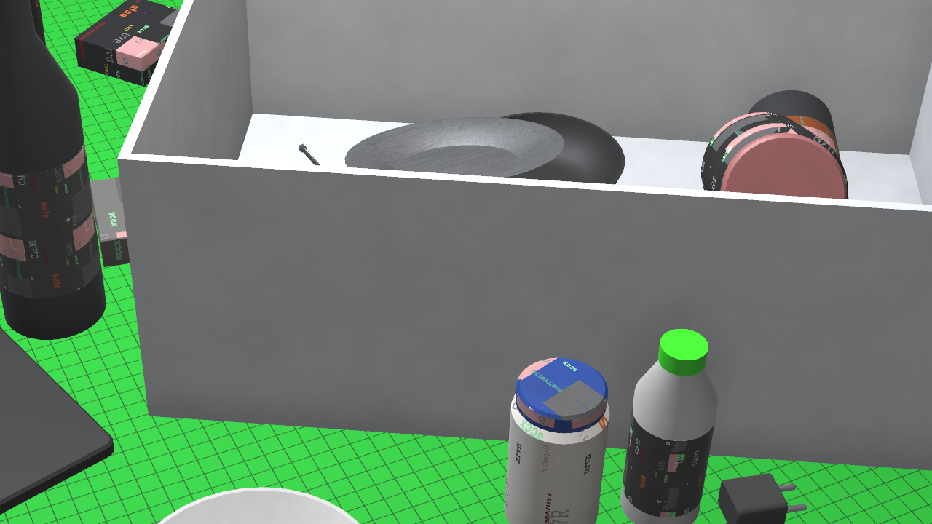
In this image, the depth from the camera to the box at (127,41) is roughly 148.5 centimeters.
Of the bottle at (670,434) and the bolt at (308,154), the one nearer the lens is the bottle.
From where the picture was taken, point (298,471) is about 110.2 centimeters away.
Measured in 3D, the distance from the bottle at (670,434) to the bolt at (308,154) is 50.3 centimeters.
